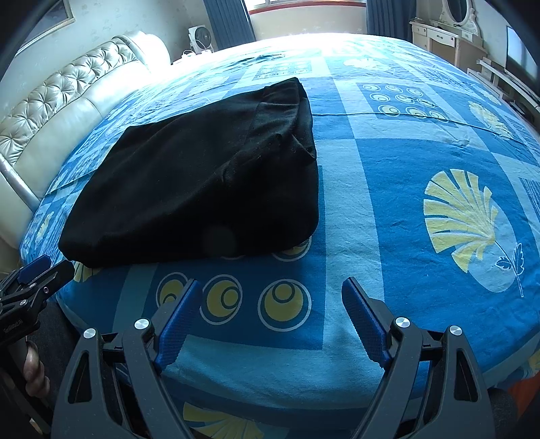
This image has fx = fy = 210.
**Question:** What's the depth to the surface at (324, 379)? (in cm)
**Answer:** 9.4 centimetres

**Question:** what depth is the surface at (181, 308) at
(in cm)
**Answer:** 8.5 centimetres

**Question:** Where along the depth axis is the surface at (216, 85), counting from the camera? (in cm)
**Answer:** 43.0 centimetres

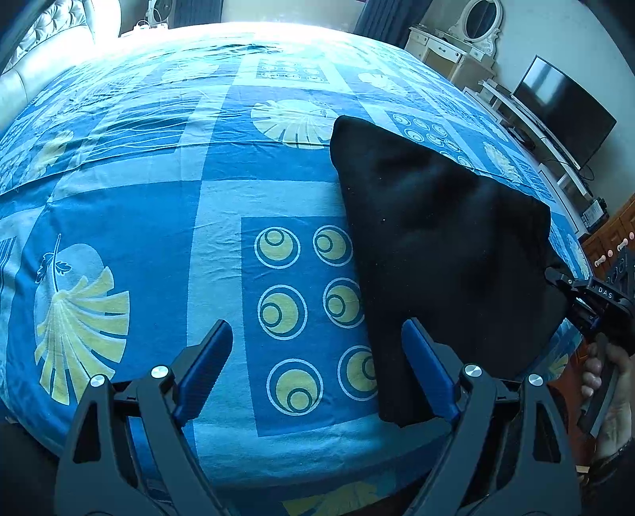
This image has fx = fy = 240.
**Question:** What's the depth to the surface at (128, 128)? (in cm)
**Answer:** 21.6 centimetres

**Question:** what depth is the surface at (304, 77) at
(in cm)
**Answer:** 37.2 centimetres

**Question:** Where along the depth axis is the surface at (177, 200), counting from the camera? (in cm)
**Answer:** 17.8 centimetres

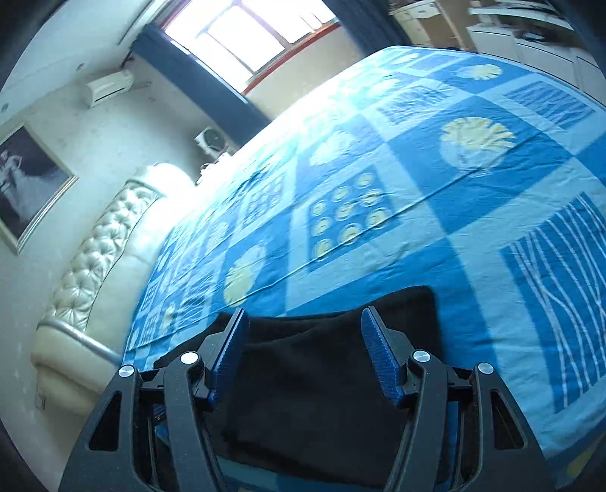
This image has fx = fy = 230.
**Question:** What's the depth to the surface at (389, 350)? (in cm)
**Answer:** 8.0 centimetres

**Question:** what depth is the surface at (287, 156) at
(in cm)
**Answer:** 68.5 centimetres

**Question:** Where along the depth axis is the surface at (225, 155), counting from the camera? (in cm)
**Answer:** 212.1 centimetres

